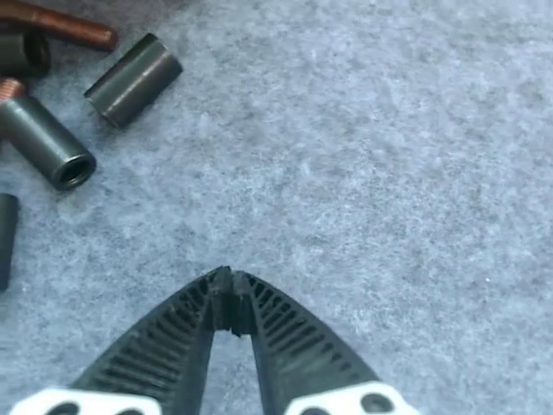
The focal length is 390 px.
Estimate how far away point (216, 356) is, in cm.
13.8
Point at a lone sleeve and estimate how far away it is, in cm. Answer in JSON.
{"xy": [134, 79], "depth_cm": 14.1}
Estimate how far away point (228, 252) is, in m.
0.144
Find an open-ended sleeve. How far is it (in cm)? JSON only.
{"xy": [43, 143], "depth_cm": 13.8}
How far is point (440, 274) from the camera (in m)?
0.142
